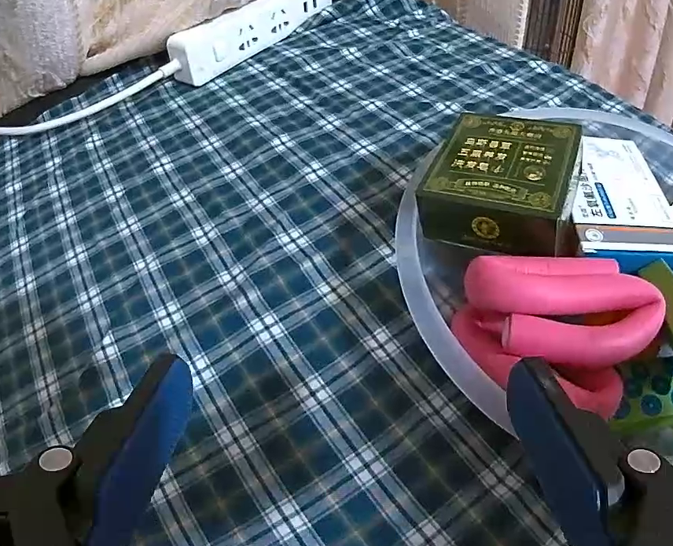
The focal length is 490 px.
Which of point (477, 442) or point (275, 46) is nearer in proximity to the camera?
point (477, 442)

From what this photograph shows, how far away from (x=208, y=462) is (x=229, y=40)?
338 mm

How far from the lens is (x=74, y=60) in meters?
0.358

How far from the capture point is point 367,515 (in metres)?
0.166

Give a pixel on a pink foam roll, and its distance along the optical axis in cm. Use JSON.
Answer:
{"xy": [562, 298], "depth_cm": 16.4}

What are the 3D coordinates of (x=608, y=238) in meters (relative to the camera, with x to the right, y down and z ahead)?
(0.122, -0.013, 0.193)

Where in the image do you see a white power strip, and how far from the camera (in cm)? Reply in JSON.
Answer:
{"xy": [251, 35], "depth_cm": 39.0}

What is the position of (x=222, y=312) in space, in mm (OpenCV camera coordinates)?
(-54, 19, 228)

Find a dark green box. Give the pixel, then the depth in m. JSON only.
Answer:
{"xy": [499, 178], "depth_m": 0.196}

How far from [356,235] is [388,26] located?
0.281m

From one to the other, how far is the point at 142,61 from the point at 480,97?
1.032ft

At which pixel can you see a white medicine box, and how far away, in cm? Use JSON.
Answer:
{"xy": [621, 185], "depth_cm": 22.4}

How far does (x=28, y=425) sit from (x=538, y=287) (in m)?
0.234

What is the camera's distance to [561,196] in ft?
0.585

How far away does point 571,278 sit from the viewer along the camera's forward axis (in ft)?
0.551

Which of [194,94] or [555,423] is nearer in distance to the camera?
[555,423]

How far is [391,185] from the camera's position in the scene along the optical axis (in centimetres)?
27.5

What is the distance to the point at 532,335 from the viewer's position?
6.31 inches

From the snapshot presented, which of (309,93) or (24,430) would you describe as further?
(309,93)

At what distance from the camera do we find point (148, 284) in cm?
24.3

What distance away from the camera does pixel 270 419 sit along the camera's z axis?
19.3 centimetres
